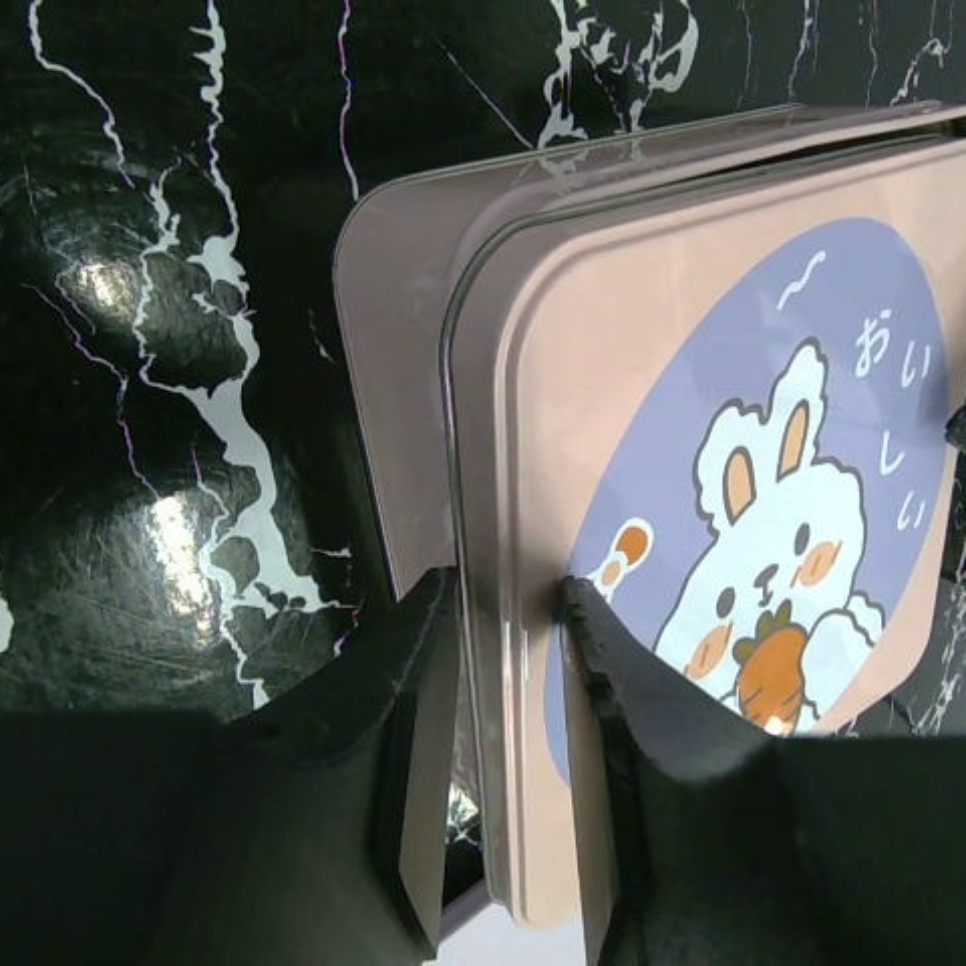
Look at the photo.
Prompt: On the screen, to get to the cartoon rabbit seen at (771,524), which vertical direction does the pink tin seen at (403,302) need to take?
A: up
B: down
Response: B: down

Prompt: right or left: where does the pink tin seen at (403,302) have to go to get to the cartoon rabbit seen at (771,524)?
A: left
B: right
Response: B: right

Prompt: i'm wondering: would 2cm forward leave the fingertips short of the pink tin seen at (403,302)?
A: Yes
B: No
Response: A: Yes

